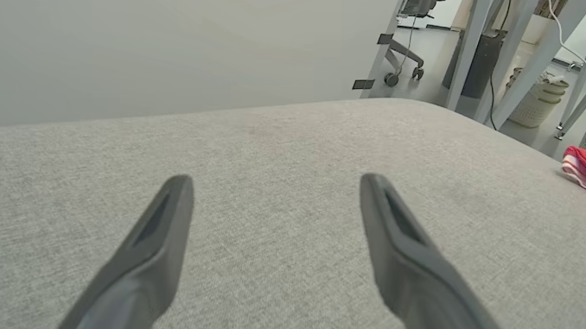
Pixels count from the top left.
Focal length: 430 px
Input: Say whether the spot at pixel (x=526, y=2) sits closer to the lens than the spot at pixel (x=315, y=120) does. Return a boolean.
Output: false
Input: I'm wondering how far the spot at pixel (x=171, y=103) is from the spot at pixel (x=158, y=262). [centimeters]
Output: 53.1
Input: Is it the case that the spot at pixel (x=158, y=262) is closer to the camera than the spot at pixel (x=21, y=276)? Return a boolean.
Output: true
